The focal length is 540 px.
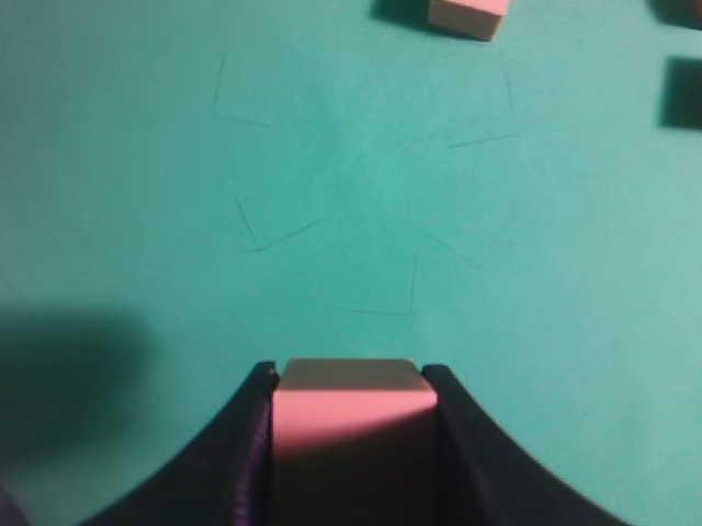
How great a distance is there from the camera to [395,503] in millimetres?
101

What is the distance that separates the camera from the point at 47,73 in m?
0.26

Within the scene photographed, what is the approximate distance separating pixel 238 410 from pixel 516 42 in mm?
206

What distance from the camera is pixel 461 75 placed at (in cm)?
23.9

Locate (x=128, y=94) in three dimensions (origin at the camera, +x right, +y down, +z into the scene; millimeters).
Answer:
(-104, -69, 251)

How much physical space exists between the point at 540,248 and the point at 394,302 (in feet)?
0.22

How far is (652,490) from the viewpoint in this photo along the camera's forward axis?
0.23m

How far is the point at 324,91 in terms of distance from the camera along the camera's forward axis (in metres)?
0.24

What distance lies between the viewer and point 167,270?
0.25 metres

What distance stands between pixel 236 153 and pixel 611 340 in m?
0.18

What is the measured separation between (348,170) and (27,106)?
155 mm

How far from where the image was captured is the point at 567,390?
237 mm

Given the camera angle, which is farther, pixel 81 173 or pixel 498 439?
pixel 81 173

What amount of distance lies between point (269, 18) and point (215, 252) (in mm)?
109

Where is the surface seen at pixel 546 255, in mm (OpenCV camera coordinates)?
(85, 6, 237)

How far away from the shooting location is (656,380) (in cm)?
23.4

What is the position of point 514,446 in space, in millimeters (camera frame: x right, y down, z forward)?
(25, 32, 85)

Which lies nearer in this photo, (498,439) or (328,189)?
(498,439)

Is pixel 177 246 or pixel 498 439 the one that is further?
pixel 177 246

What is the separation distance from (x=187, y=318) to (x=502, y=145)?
163mm

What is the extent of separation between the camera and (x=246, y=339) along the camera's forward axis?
0.25 m
